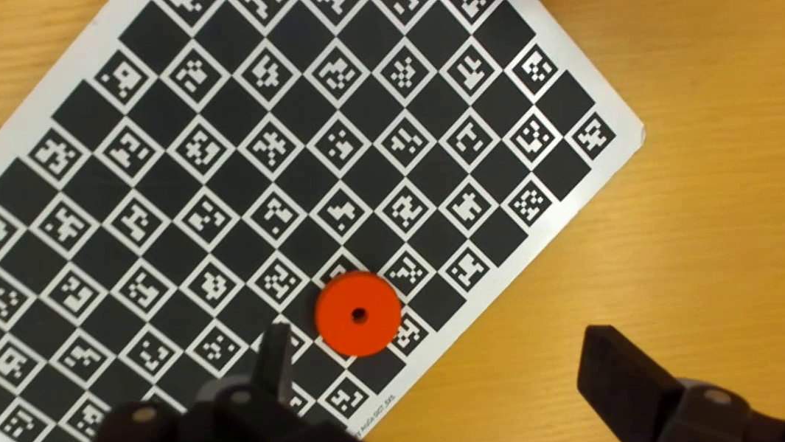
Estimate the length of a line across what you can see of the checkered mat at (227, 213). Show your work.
Physical size ~ 19.9 cm
Edge pixels: (63, 55), (409, 387)
Apparent size = sqrt((409 - 63)**2 + (387 - 55)**2) = 480 px
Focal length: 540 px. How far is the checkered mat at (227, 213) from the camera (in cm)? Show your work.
Depth = focal length * physical size / apparent size = 540 * 19.9 / 480 = 22.4 cm
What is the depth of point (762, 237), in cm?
25.8
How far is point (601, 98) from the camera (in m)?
0.23
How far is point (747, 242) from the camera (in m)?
0.26
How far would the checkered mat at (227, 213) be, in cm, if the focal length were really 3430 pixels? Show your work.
Depth = focal length * physical size / apparent size = 3430 * 19.9 / 480 = 142.2 cm
